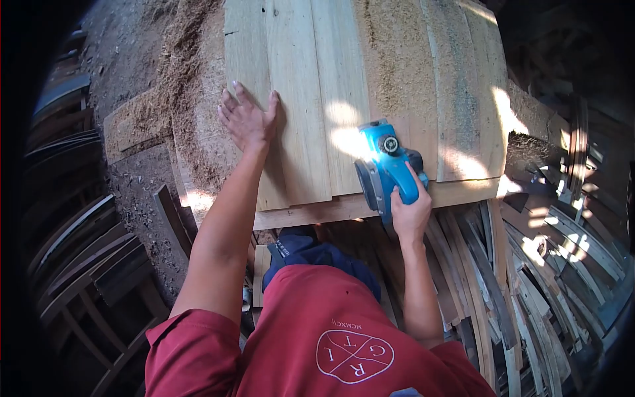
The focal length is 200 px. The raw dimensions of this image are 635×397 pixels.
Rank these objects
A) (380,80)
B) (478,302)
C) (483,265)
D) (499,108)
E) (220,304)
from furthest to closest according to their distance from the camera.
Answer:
(483,265)
(478,302)
(499,108)
(380,80)
(220,304)

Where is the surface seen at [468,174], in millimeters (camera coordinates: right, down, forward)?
(435, -104, 545)

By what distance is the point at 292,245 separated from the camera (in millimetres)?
599

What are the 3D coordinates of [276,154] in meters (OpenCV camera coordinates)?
(-0.132, -0.123, 0.461)

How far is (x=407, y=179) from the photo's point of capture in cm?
38.2

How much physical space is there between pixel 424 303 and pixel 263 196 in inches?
17.60

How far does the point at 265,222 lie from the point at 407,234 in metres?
0.384

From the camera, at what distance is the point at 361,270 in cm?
63.0

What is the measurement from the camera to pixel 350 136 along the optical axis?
1.531 feet

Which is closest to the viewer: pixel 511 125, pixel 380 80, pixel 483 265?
pixel 380 80

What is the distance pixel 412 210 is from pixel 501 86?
607 millimetres

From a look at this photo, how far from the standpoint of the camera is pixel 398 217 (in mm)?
386

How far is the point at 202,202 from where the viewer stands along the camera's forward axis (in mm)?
505

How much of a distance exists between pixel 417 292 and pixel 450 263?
3.507 ft

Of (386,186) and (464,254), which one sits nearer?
(386,186)

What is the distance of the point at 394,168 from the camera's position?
1.318 feet

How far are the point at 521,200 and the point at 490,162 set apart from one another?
1.734 meters

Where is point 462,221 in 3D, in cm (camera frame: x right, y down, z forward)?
(111.5, 12.8, 149.1)

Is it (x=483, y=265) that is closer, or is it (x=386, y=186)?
(x=386, y=186)

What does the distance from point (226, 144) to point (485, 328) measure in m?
1.728

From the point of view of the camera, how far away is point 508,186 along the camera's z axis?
4.922ft

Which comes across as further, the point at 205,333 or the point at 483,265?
the point at 483,265

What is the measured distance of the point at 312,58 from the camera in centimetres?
37.9
